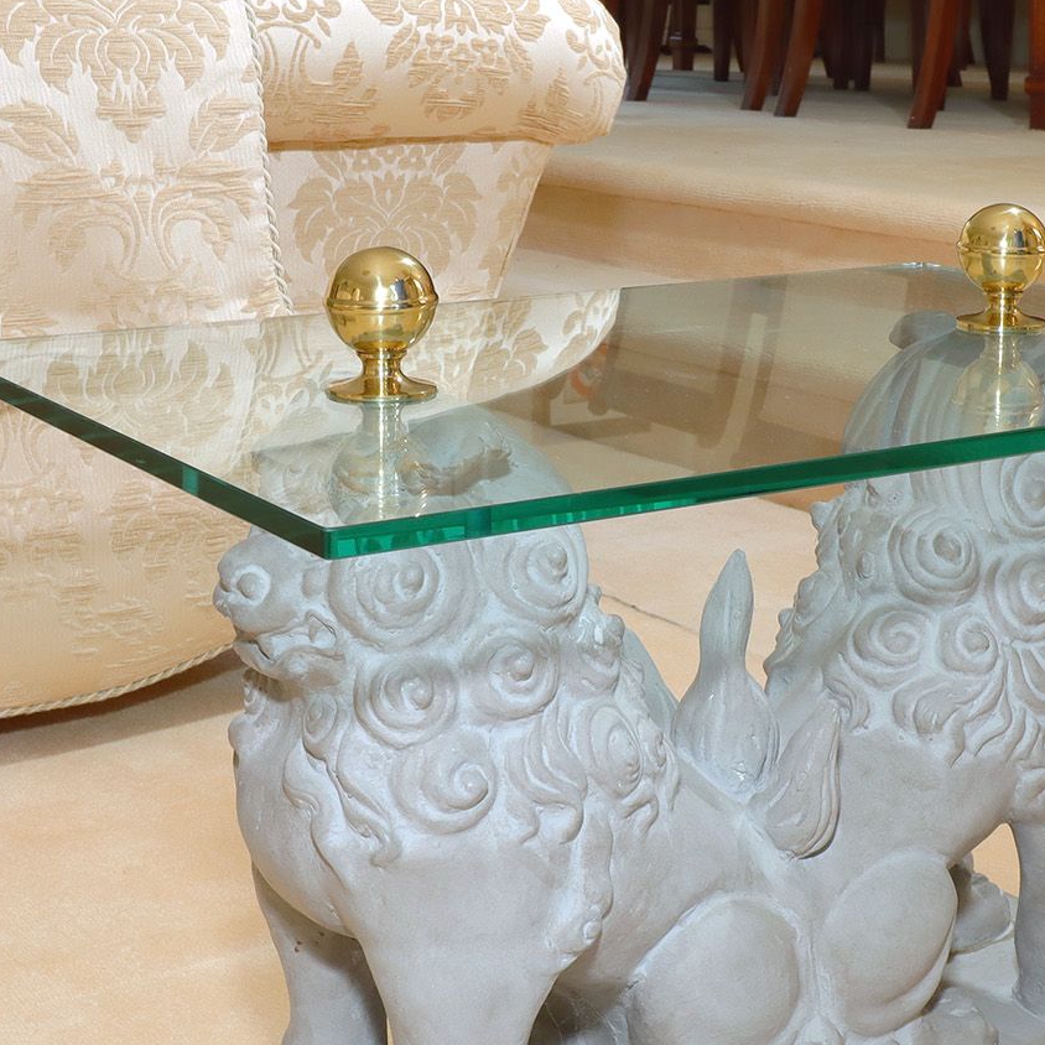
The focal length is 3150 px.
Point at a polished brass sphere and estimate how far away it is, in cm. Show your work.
Pixel: (380, 321)
Edges: (379, 399), (380, 247)
Size in pixels = √((380 − 379)² + (399 − 247)²) = 152 px
Actual size ≈ 6.6 cm
Depth = focal length × actual size / size in pixels = 3150 × 6.6 / 152 = 136.8 cm
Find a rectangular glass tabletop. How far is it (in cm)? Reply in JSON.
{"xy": [659, 396], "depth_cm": 142.8}
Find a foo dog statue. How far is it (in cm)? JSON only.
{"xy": [680, 825], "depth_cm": 147.0}
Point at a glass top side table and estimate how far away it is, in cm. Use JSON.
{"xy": [649, 859], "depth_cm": 144.7}
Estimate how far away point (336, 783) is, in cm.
137.4
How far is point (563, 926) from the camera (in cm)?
140.8
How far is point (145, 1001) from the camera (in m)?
1.865
